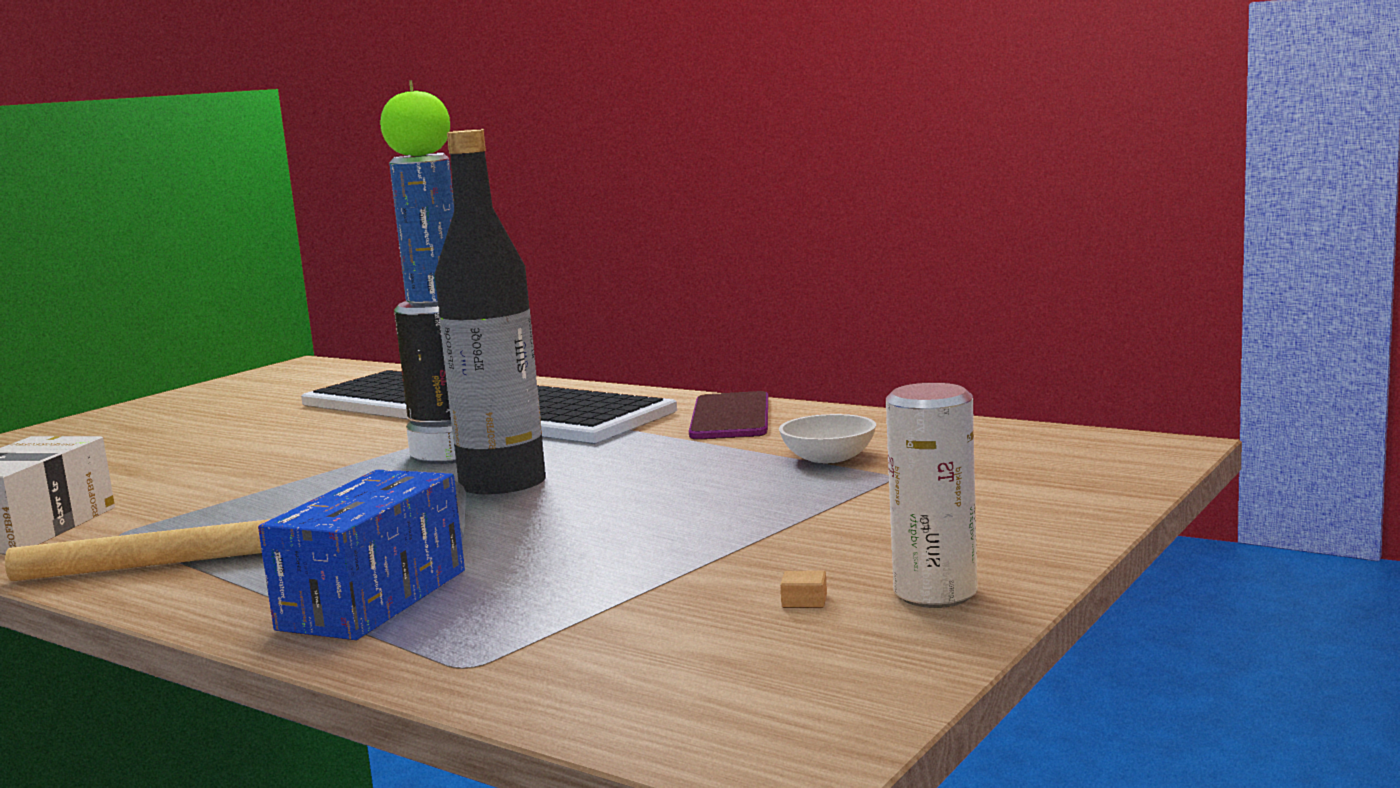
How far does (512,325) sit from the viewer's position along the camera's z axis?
1133 millimetres

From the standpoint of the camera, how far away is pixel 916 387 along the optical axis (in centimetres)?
85.5

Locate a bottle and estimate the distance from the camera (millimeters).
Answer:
(487, 336), 1124 millimeters

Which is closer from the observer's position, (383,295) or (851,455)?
(851,455)

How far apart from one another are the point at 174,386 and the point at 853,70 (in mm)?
2094

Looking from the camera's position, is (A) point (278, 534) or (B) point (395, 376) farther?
(B) point (395, 376)

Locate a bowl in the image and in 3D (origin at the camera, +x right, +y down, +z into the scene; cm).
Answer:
[828,429], at (11.5, 3.2, 122.3)

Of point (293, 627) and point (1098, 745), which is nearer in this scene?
point (293, 627)

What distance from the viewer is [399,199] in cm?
122.3

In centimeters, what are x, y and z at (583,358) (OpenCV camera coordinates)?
(-34.1, -10.4, 399.5)

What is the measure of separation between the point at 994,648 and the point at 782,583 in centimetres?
14.3

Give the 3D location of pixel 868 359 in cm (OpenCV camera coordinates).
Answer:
(43.2, -8.9, 350.1)

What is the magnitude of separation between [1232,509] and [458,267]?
2458 mm

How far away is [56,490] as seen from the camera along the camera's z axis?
1.128 meters

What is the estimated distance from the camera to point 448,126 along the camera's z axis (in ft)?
4.015

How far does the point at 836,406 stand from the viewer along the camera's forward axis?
137.3 centimetres

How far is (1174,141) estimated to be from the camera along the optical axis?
2.982 metres

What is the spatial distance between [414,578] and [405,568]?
13 millimetres

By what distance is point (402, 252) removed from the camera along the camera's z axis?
1.238 meters
